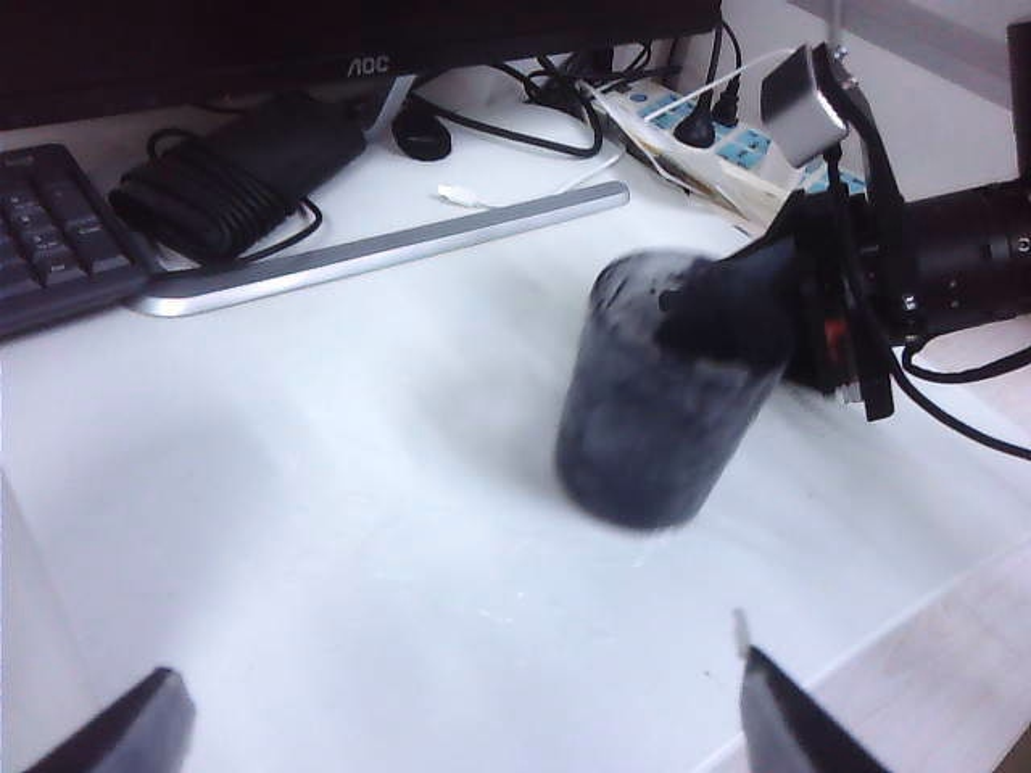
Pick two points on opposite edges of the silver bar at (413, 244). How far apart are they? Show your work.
True size ≈ 31.2 cm
Edges: (129, 305), (629, 199)
Size in the image = √((629 − 129)² + (305 − 199)²) = 511 px
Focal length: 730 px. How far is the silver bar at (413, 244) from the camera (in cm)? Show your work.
Depth = focal length × true size / size in the image = 730 × 31.2 / 511 = 44.6 cm
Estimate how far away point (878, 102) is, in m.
0.629
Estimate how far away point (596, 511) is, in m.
0.309
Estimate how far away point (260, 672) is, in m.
0.248
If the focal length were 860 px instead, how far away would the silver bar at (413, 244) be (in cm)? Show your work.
Depth = focal length × true size / size in the image = 860 × 31.2 / 511 = 52.5 cm
